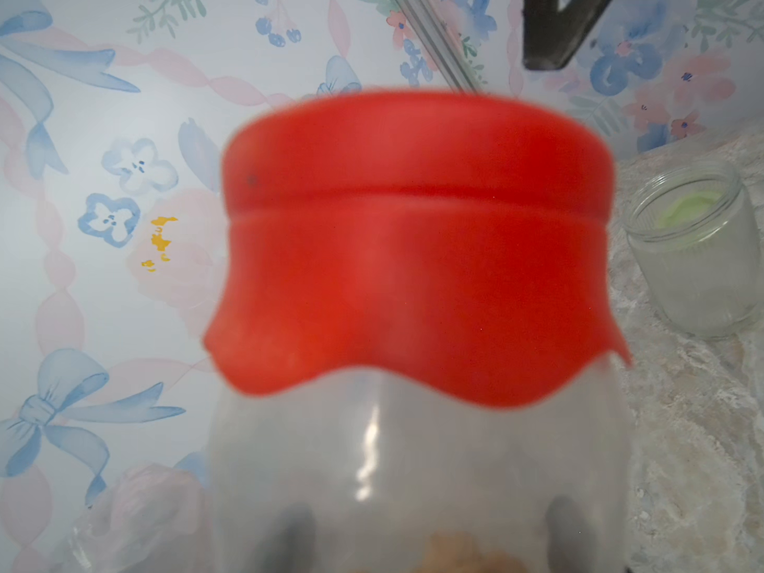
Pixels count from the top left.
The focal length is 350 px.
Query: Tell me how long the lidless jar is, end to end. Reply in plain English.
Result: 14.2cm end to end.
